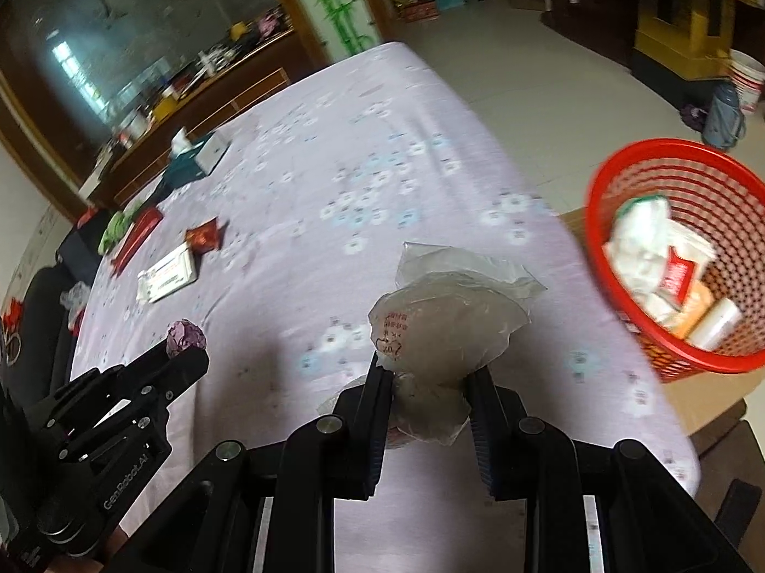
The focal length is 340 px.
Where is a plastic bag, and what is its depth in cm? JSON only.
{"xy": [454, 312], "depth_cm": 10.3}
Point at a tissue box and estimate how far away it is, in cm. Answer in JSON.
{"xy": [199, 161], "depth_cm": 49.9}
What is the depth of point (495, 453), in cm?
7.2
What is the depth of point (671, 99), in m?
1.326
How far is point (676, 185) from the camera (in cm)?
25.0
